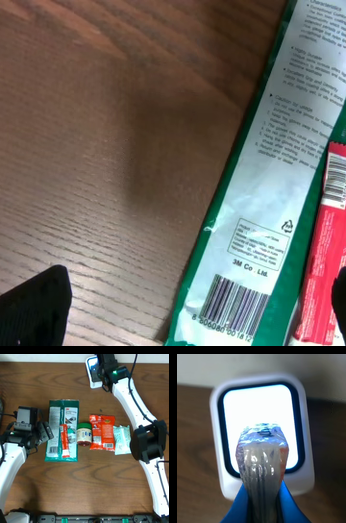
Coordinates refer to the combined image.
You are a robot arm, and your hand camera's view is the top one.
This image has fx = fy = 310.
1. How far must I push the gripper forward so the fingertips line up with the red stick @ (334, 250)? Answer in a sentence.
For the fingertips to be even with the red stick @ (334, 250), the arm must advance 80 mm.
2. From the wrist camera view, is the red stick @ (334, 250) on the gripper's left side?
Nope.
